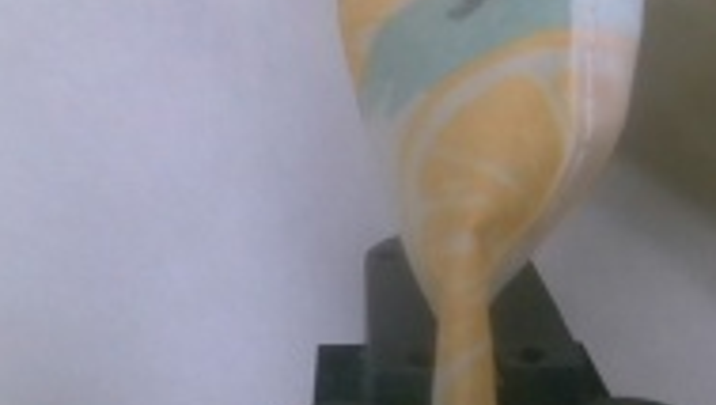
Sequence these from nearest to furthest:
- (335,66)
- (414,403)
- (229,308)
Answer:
1. (414,403)
2. (229,308)
3. (335,66)

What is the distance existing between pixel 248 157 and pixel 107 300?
0.04m

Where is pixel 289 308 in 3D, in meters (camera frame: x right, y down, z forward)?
(-0.011, 0.017, 0.134)

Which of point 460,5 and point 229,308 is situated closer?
point 460,5

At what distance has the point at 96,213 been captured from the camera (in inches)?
5.90

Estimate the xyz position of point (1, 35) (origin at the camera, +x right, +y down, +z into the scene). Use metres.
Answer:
(-0.075, -0.035, 0.177)

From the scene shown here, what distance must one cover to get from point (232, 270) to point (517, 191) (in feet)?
0.22

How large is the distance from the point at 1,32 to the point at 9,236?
0.171ft

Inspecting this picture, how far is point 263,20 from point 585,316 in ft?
0.29

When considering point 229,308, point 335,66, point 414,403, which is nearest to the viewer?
point 414,403

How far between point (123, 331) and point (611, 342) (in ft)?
0.26

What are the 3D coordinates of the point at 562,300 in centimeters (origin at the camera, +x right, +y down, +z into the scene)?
(3.2, 1.6, 12.8)

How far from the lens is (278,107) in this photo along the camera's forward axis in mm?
156

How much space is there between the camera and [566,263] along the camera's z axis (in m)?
0.13

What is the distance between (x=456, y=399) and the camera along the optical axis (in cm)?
7.7

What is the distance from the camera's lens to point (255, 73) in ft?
0.53

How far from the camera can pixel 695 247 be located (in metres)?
0.13

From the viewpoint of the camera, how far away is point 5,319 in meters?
0.14

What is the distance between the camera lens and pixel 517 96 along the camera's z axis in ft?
0.28

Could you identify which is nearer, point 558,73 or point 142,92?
point 558,73

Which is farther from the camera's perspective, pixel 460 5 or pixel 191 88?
pixel 191 88

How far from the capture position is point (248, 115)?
0.16m
